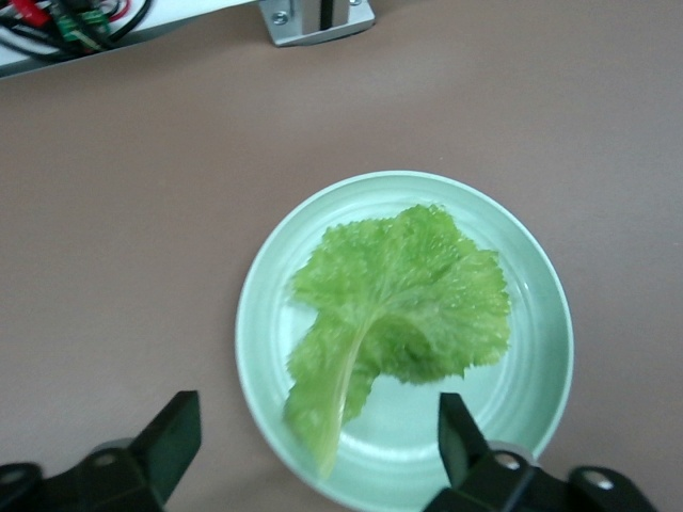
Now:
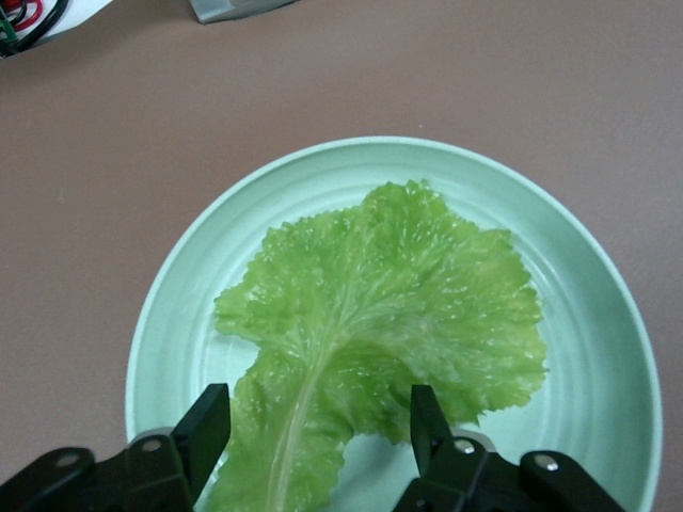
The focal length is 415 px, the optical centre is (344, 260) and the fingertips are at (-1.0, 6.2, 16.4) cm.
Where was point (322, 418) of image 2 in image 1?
[360, 362]
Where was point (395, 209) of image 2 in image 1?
[421, 225]
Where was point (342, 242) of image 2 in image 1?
[380, 243]
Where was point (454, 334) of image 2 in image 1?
[453, 317]
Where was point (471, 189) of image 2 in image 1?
[473, 215]
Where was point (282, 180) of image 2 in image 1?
[340, 195]
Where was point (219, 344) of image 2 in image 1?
[290, 306]
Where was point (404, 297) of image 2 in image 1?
[424, 288]
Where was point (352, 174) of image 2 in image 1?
[391, 194]
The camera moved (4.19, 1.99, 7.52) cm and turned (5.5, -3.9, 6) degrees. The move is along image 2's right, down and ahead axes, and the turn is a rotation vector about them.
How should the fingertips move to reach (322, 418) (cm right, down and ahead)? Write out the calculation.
In image 1: (360, 362)
Lens distortion: small
Without the rotation = (360, 362) rotated by (-5.5, 3.9, -6) degrees = (402, 402)
Shift in x = 402 − 322 = 80 px
Pixels from centre = 402 − 344 = 58 px
Depth = (focal length × move right − pixels from centre × move ahead) ÷ shift = (415 × 4.19 − 58 × 7.52) ÷ 80 = (1738.85 − 436.16) ÷ 80 = 1302.69 ÷ 80 = 16.3 cm
Right of the camera = (x − centre x) × depth ÷ focal length = (322 − 344) × 16.3 ÷ 415 = -0.9 cm
Down from the camera = (y − centre y) × depth ÷ focal length = (418 − 260) × 16.3 ÷ 415 = 6.2 cm
From the fingertips = (right, down, depth) − fingertips = (-0.9, 6.2, 16.3) − (-1.0, 6.2, 16.4) = (0.1, 0.0, -0.1) cm
Between the fingers? yes
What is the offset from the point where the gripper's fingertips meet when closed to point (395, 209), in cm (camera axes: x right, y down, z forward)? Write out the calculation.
In image 1: (421, 225)
Lens distortion: small
Without the rotation = (421, 225) rotated by (-5.5, 3.9, -6) degrees = (448, 255)
Shift in x = 448 − 395 = 53 px
Pixels from centre = 448 − 344 = 104 px
Depth = (focal length × move right − pixels from centre × move ahead) ÷ shift = (415 × 4.19 − 104 × 7.52) ÷ 53 = (1738.85 − 782.08) ÷ 53 = 956.77 ÷ 53 = 18.1 cm
Right of the camera = (x − centre x) × depth ÷ focal length = (395 − 344) × 18.1 ÷ 415 = 2.2 cm
Down from the camera = (y − centre y) × depth ÷ focal length = (209 − 260) × 18.1 ÷ 415 = -2.2 cm
From the fingertips = (right, down, depth) − fingertips = (2.2, -2.2, 18.1) − (-1.0, 6.2, 16.4) = (3.2, -8.4, 1.7) cm
Between the fingers? no
